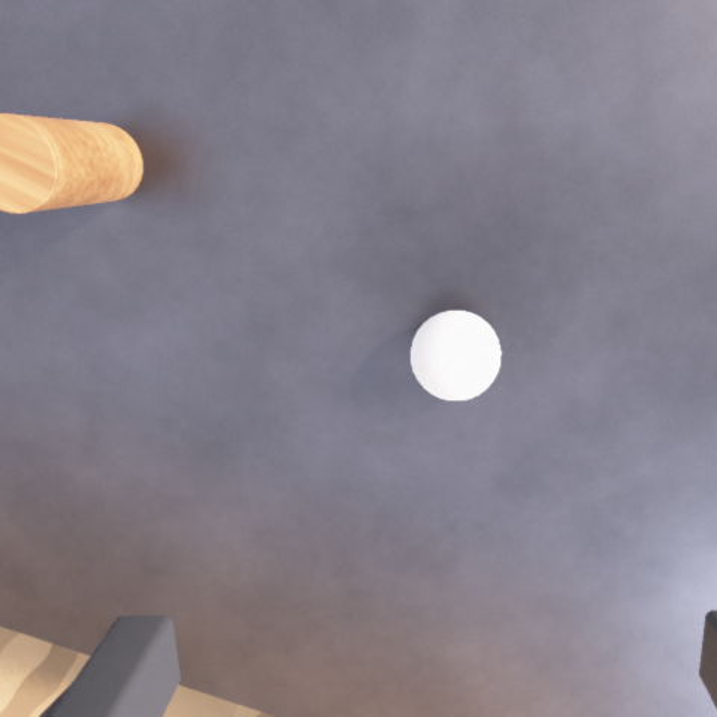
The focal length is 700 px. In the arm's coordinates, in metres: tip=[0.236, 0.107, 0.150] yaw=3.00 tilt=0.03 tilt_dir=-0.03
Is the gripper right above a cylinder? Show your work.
Cylinder: at (48, 162)
Where the gripper would land: (446, 380)
Gap right in the image ≈ -0.137 m
Gap up in the image ≈ 0.090 m
Image right, in the arm's axes = (cos(yaw), sin(yaw)) = (cos(3.00), sin(3.00)) = (-0.990, 0.141)
Image up, in the arm's axes = (-sin(yaw), cos(yaw)) = (-0.141, -0.990)
Move = gap right · image right + gap up · image up = -0.137 · (-0.990, 0.141) + 0.090 · (-0.141, -0.990) = (0.123, -0.108) m
Target = tip + move = (0.236, 0.107) + (0.123, -0.108) = (0.359, -0.001) m
Length of the move = √(0.123² + (-0.108)²) = 0.164 m
Lined up (within 0.02 m)? 0.164 ≥ 0.02, so no
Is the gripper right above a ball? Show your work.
Ball: at (456, 356)
Where the gripper would land: (446, 380)
Gap right in the image ≈ 0.004 m
Gap up in the image ≈ 0.011 m
Image right, in the arm's axes = (cos(yaw), sin(yaw)) = (cos(3.00), sin(3.00)) = (-0.990, 0.141)
Image up, in the arm's axes = (-sin(yaw), cos(yaw)) = (-0.141, -0.990)
Move = gap right · image right + gap up · image up = 0.004 · (-0.990, 0.141) + 0.011 · (-0.141, -0.990) = (-0.006, -0.010) m
Target = tip + move = (0.236, 0.107) + (-0.006, -0.010) = (0.230, 0.097) m
Length of the move = √((-0.006)² + (-0.010)²) = 0.012 m
Lined up (within 0.02 m)? 0.012 < 0.02, so yes
